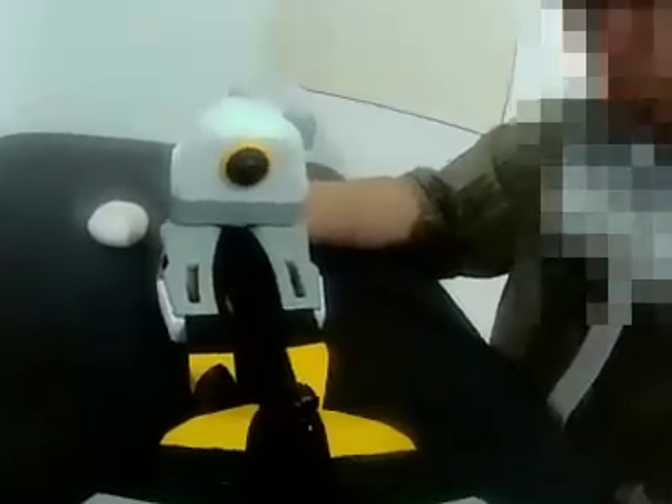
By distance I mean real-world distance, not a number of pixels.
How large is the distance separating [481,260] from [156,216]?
34.5 centimetres

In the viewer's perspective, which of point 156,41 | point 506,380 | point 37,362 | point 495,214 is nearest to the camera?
point 37,362

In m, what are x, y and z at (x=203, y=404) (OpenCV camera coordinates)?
(-0.055, 0.066, 0.149)

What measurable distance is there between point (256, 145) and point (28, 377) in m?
0.171

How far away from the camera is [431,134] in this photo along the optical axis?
83.4 centimetres

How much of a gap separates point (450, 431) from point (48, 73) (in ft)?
2.958

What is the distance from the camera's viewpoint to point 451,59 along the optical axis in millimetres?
761

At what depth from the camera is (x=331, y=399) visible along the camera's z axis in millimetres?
196

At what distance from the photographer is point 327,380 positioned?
21.0cm

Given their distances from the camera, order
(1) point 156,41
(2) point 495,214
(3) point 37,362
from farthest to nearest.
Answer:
(1) point 156,41, (2) point 495,214, (3) point 37,362

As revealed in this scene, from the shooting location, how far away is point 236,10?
2.067ft

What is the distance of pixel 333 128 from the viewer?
2.576 ft

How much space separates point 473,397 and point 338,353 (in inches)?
3.61

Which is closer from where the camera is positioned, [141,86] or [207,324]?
[207,324]

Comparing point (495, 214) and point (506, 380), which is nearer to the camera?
point (506, 380)

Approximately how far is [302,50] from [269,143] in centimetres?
61.7

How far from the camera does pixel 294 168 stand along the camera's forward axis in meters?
0.203

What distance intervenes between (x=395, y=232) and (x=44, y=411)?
339 mm

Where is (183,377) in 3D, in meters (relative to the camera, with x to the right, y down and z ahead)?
(-0.078, 0.066, 0.183)

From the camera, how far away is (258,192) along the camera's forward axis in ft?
0.669

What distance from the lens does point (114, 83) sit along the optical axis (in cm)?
63.5

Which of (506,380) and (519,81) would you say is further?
(519,81)

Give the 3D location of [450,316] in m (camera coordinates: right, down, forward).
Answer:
(0.095, 0.054, 0.309)
